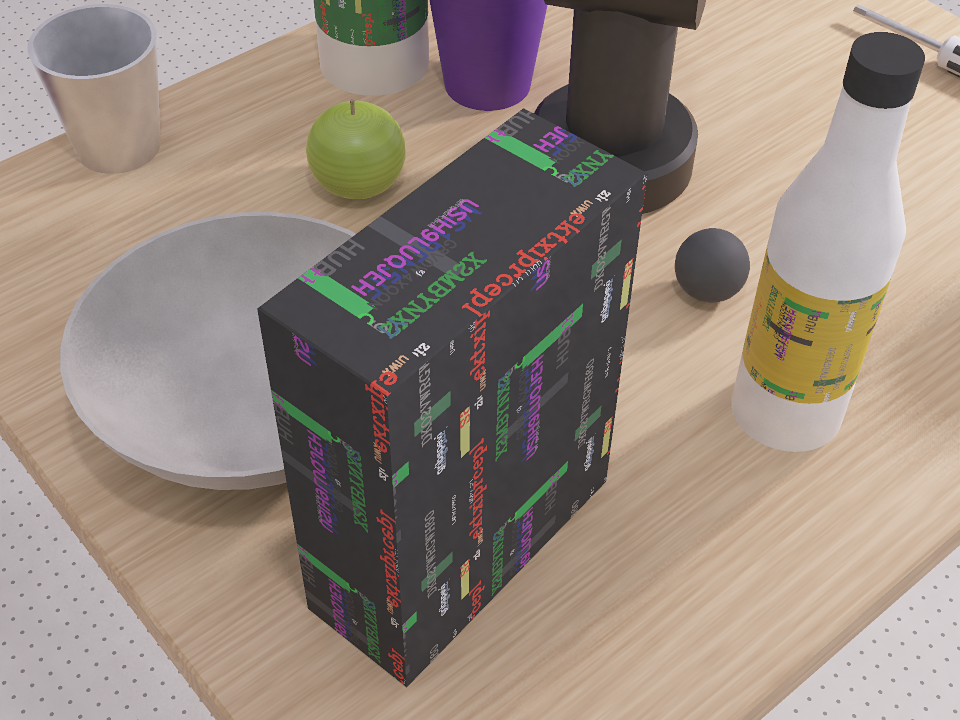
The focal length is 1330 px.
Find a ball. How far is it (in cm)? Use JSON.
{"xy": [712, 265], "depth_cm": 74.4}
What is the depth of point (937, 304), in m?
0.776
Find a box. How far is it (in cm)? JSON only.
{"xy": [454, 385], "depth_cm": 49.1}
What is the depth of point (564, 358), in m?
0.561
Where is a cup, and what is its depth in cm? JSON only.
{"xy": [105, 103], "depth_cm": 79.6}
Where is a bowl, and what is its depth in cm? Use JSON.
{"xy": [190, 347], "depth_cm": 73.9}
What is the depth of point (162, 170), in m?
0.848
